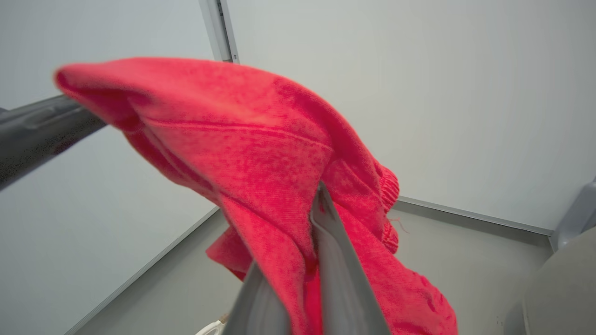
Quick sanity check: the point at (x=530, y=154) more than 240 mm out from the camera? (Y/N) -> Y
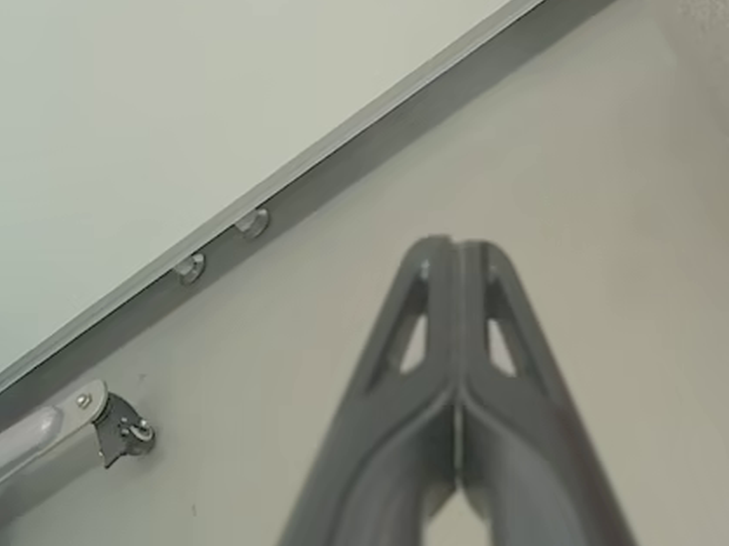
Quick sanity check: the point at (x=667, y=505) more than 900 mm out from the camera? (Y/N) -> N
